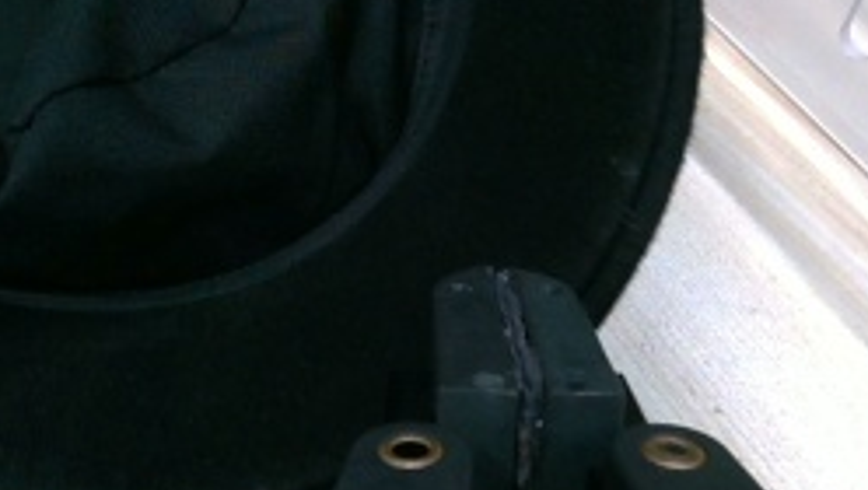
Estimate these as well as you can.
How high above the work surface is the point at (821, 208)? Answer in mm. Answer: 0 mm
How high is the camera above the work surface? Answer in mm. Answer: 171 mm
